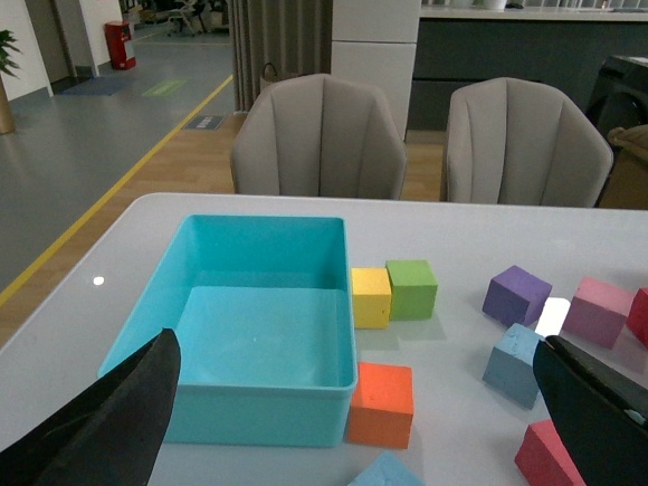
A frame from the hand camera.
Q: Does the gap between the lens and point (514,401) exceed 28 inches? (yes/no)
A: no
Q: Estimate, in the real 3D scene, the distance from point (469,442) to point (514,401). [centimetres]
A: roughly 8.6 centimetres
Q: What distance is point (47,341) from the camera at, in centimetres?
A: roughly 57.9 centimetres
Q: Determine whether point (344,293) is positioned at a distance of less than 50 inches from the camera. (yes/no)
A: yes
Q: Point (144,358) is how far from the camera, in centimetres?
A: roughly 8.5 centimetres
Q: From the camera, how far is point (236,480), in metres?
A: roughly 0.421 metres
